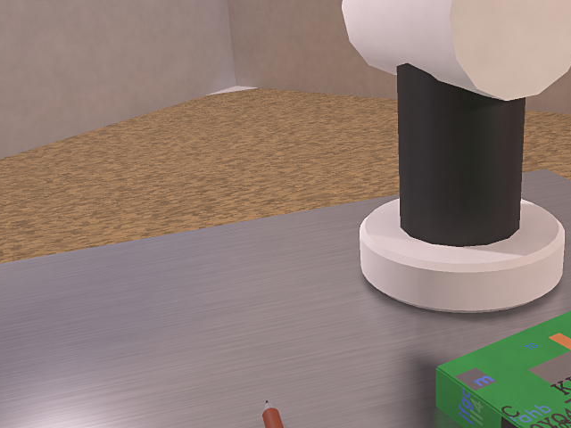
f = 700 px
Question: Please tell me the depth of the point at (522, 208) as seen from the camera. (in cm)
Answer: 51.4

Question: Give me the direct distance from the point at (423, 202) to the point at (506, 84). (in cm)
Answer: 9.6

Question: What's the depth to the point at (423, 202), in cm?
Answer: 46.4

Question: Is the point at (465, 370) nearer to the point the photo was taken from than the point at (384, 26)?
Answer: Yes

Question: Looking at this photo, what's the depth of the point at (492, 259), in cm?
Answer: 44.1

Question: How far away does the point at (506, 84) sit from the point where this was shot, in cm?
Answer: 40.5

